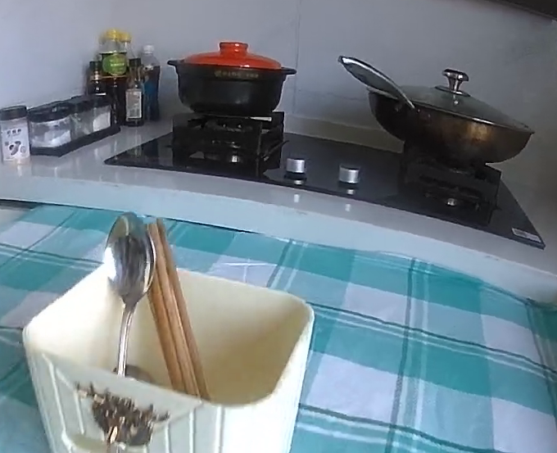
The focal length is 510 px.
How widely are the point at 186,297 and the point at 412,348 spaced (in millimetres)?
266

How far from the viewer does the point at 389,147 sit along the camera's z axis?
119.5 centimetres

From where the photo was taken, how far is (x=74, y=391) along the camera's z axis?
25.2 centimetres

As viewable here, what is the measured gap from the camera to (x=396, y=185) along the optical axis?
2.802 feet

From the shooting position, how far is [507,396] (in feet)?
1.452

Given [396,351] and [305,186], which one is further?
[305,186]

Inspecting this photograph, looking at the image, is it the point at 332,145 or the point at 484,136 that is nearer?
the point at 484,136

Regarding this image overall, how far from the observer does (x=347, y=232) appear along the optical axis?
27.19 inches

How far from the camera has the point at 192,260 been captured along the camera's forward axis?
0.632 metres

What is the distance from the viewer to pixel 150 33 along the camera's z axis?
123.7 centimetres

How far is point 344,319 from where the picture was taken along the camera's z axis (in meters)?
0.538

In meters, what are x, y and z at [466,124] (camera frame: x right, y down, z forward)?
(0.298, -0.176, 0.763)

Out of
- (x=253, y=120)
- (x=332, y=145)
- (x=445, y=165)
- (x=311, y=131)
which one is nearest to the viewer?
(x=445, y=165)

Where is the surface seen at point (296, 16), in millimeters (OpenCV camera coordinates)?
(53, -516, 1152)

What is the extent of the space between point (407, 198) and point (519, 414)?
0.439 m

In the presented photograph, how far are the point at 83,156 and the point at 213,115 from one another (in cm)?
25.5

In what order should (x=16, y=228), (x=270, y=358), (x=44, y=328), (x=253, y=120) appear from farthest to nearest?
(x=253, y=120), (x=16, y=228), (x=270, y=358), (x=44, y=328)

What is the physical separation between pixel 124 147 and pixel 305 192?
1.356ft

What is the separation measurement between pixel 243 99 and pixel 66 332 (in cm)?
69.4

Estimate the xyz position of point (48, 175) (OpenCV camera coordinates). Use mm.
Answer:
(-379, -103, 792)

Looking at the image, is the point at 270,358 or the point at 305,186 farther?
the point at 305,186

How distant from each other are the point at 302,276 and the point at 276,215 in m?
0.122

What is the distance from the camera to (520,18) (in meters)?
1.000
